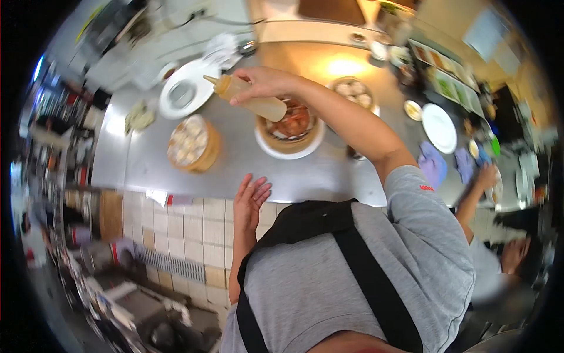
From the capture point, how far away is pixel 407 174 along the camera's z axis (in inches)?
8.69

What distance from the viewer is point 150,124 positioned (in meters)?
0.547

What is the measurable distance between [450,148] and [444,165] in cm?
8.5

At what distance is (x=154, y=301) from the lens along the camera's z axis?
898mm

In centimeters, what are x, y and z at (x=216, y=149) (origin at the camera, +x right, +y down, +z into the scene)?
(-20.8, -10.8, 49.3)

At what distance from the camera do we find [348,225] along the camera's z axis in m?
0.232

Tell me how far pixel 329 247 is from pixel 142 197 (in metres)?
2.039

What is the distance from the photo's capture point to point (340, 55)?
195.3 centimetres

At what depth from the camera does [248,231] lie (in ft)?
1.326

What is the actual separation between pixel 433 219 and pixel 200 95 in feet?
2.333

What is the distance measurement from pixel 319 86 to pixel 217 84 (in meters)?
0.174

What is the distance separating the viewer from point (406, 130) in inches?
19.81

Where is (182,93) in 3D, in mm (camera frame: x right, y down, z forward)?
(-373, -329, 498)

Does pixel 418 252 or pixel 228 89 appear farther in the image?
pixel 228 89

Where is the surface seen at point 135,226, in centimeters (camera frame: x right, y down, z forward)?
(-171.1, 45.1, 144.3)

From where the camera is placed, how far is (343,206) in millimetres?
274

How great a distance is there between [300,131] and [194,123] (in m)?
0.309

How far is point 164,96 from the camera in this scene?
1.616ft

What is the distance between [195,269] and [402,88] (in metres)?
1.888
